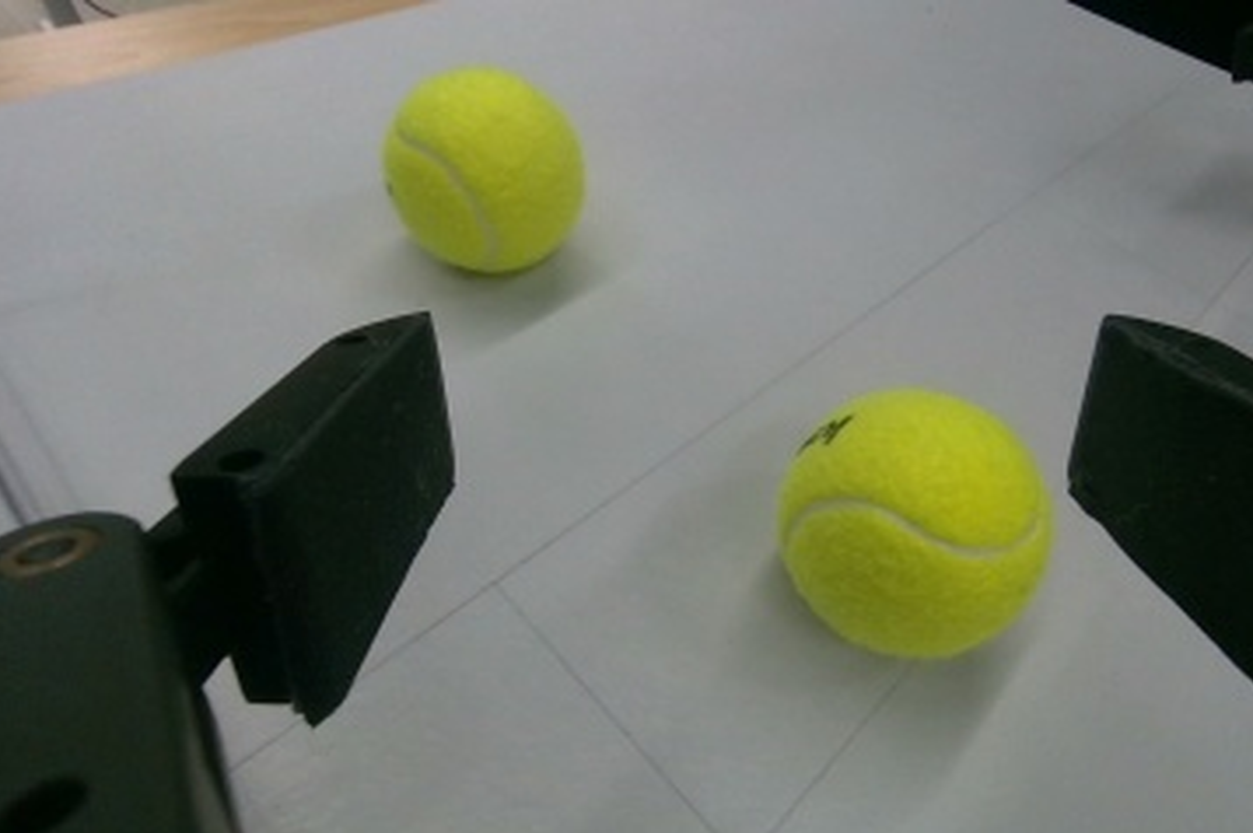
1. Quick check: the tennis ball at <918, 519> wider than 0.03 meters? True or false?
true
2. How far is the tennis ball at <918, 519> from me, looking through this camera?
0.162 meters
